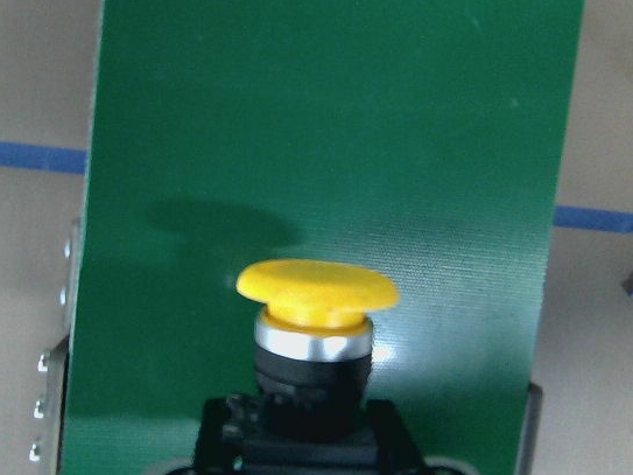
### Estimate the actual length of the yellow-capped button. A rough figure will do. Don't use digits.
Four centimetres

